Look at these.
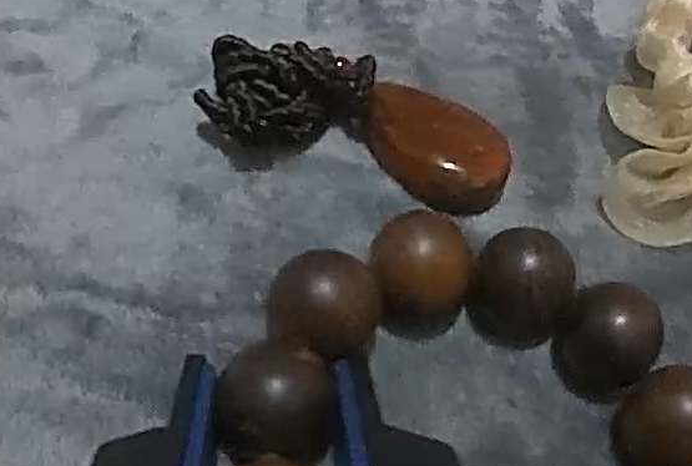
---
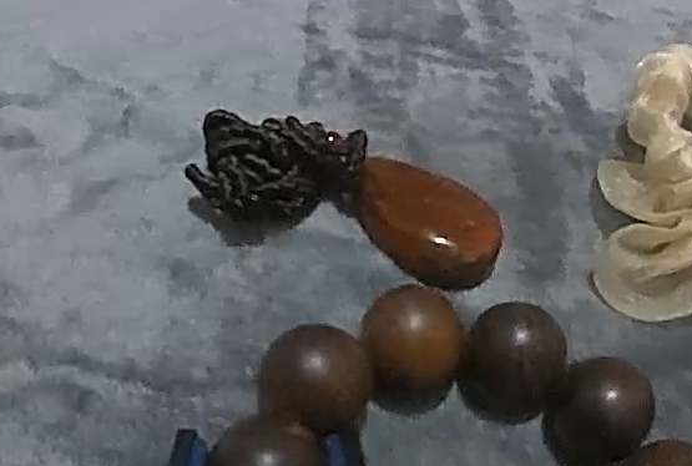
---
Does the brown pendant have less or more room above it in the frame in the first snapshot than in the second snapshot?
less
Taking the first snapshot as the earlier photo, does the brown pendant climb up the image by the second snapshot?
no
